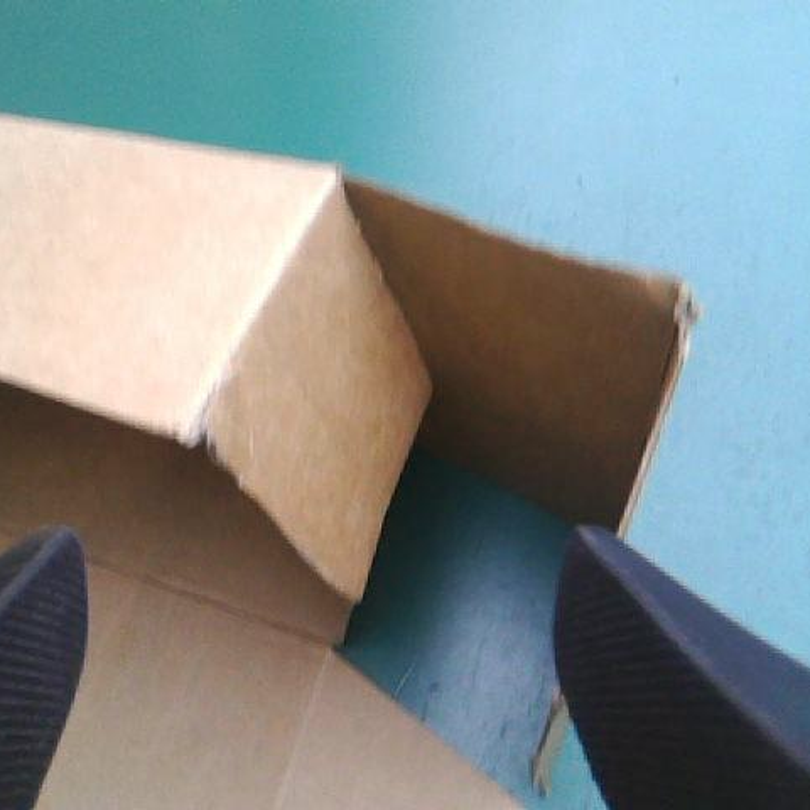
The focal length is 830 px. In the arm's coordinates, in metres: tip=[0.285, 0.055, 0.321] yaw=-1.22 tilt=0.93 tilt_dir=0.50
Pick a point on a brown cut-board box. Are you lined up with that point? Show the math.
Brown cut-board box: pixel (17, 405)
Going straight down, the gripper lands at: (423, 775)
Error right in the image ≈ -0.210 m
Error up in the image ≈ 0.182 m
Image right, in the arm's axes = (cos(yaw), sin(yaw)) = (cos(-1.22), sin(-1.22)) = (0.344, -0.939)
Image up, in the arm's axes = (-sin(yaw), cos(yaw)) = (0.939, 0.344)
Move = error right × image right + error up × image up = -0.210 × (0.344, -0.939) + 0.182 × (0.939, 0.344) = (0.099, 0.260) m
Goal = tip + move = (0.285, 0.055) + (0.099, 0.260) = (0.384, 0.315) m
Distance to move = √(0.099² + 0.260²) = 0.278 m
Lined up (within 0.02 m)? 0.278 ≥ 0.02, so no
